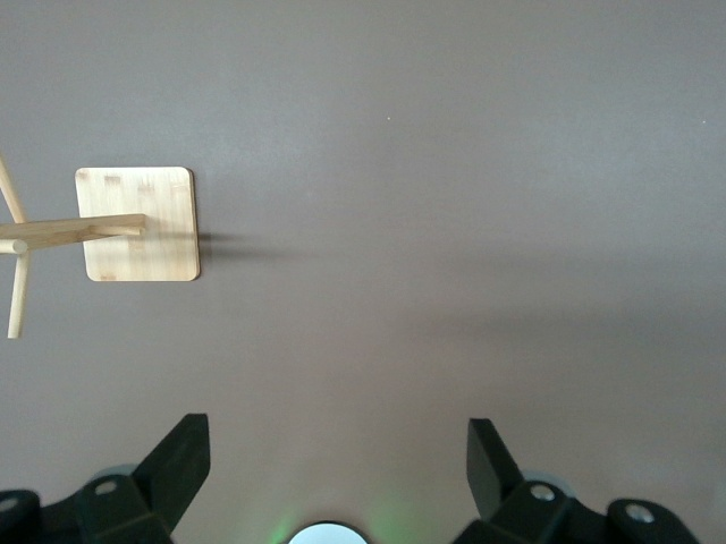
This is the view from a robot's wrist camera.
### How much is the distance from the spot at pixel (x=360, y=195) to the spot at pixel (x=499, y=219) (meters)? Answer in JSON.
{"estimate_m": 0.201}

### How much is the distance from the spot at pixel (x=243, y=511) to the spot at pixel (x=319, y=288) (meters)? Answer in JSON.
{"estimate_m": 0.395}

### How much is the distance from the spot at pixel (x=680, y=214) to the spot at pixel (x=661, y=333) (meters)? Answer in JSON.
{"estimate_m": 0.178}

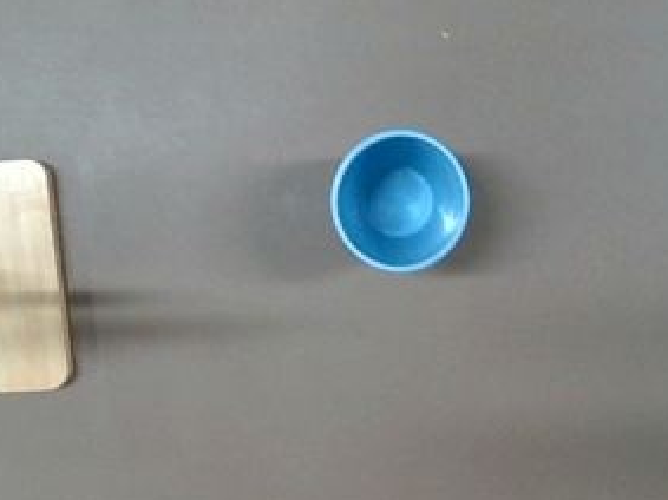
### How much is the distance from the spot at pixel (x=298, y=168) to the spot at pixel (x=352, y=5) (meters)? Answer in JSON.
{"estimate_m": 0.113}

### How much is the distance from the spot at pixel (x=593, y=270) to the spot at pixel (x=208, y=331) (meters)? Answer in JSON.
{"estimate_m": 0.269}

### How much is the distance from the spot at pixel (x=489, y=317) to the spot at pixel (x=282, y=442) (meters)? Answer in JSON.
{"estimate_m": 0.170}

